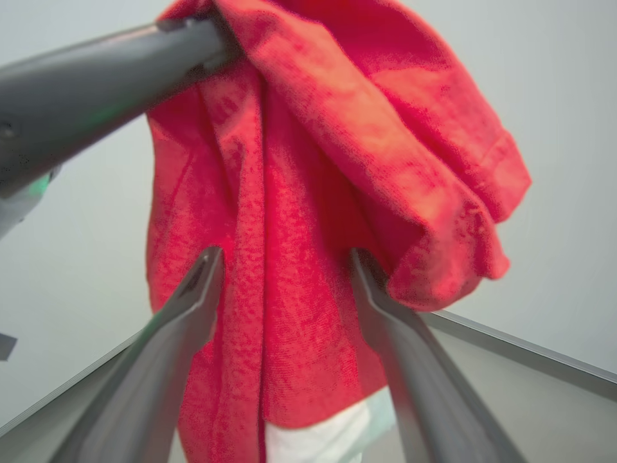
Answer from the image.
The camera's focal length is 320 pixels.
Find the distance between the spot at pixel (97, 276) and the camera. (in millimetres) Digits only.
522
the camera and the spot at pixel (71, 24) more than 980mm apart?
No
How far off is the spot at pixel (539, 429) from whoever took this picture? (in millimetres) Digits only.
557
